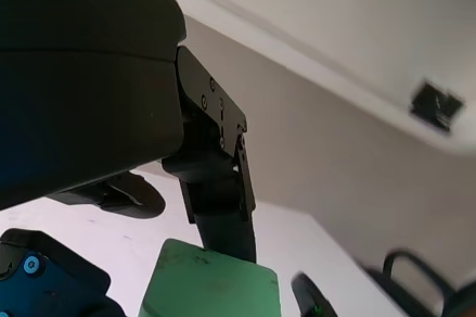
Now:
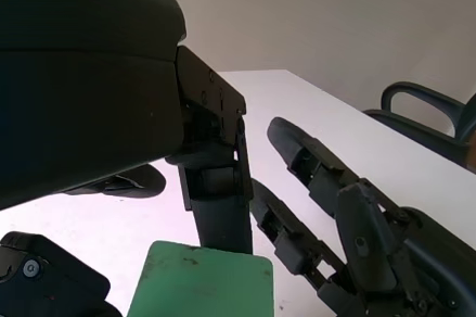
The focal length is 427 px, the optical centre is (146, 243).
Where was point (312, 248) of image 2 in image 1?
out of view
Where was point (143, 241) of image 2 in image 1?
out of view
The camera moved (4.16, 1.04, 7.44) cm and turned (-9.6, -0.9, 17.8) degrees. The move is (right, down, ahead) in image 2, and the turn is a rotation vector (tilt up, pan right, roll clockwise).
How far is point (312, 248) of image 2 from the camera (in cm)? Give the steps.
Match in image 1: out of view, so can't triangulate
Depth by eye ≈ 30.2 cm
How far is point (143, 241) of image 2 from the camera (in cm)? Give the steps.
Match in image 1: out of view, so can't triangulate
Depth by eye ≈ 39.0 cm
